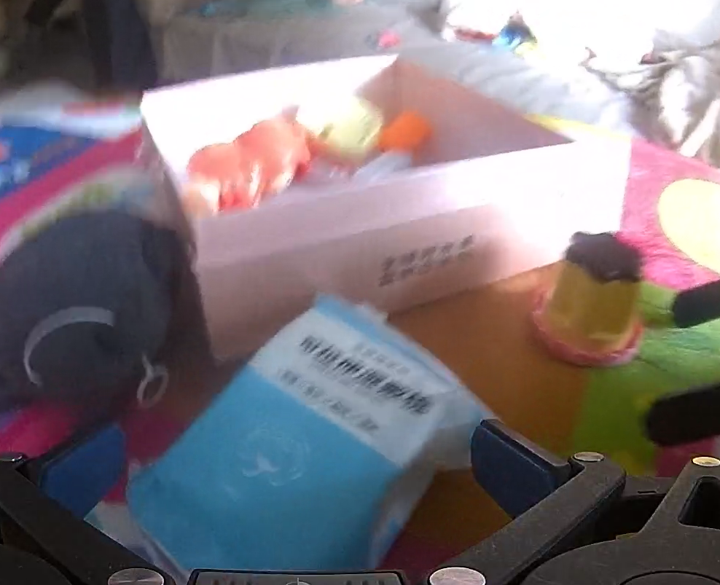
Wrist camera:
<question>what is distance of the spot at pixel (79, 397) to the camera
In mm, please. Format: JSON</question>
<answer>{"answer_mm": 170}</answer>
<question>Measure the straight-line distance from the spot at pixel (79, 397) to the dark plush toy at (83, 307). In mm, please. Format: JSON</question>
<answer>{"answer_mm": 34}</answer>
<question>Looking at this photo, what's the depth of the blue tissue pack at (316, 430), in mm? Format: JSON</question>
<answer>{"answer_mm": 136}</answer>
<question>Which is the more distant of the spot at pixel (713, 135) and the dark plush toy at (83, 307)? Format: JSON</question>
<answer>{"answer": "spot at pixel (713, 135)"}</answer>
<question>depth from camera for the spot at pixel (355, 71)
In mm, please. Format: JSON</question>
<answer>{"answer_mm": 377}</answer>
<question>Depth comparison between the spot at pixel (18, 54) and the spot at pixel (326, 447): which is farther? Format: JSON</question>
<answer>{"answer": "spot at pixel (18, 54)"}</answer>
<question>Tell me which of the spot at pixel (378, 184) and the spot at pixel (691, 66) is more distant from the lens. Format: JSON</question>
<answer>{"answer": "spot at pixel (691, 66)"}</answer>
